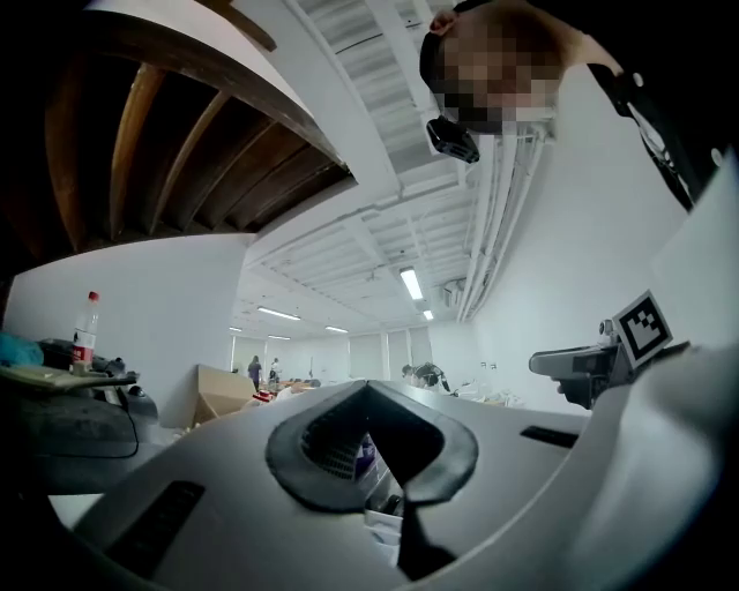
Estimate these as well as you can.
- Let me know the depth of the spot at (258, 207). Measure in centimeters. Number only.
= 123.2
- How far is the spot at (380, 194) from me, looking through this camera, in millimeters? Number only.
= 1215
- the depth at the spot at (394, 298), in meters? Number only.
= 3.844
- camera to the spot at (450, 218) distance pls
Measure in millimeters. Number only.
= 1752
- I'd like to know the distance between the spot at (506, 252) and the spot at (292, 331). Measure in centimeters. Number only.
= 525.6
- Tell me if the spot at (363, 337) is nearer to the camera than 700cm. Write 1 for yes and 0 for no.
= 1
